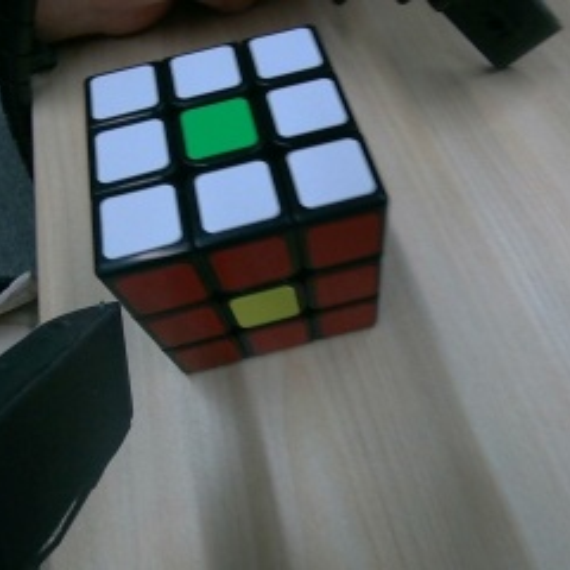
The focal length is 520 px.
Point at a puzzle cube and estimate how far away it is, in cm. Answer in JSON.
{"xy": [238, 191], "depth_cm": 9.9}
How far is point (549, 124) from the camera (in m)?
0.180
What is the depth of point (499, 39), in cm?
18.0
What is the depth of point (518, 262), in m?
0.154
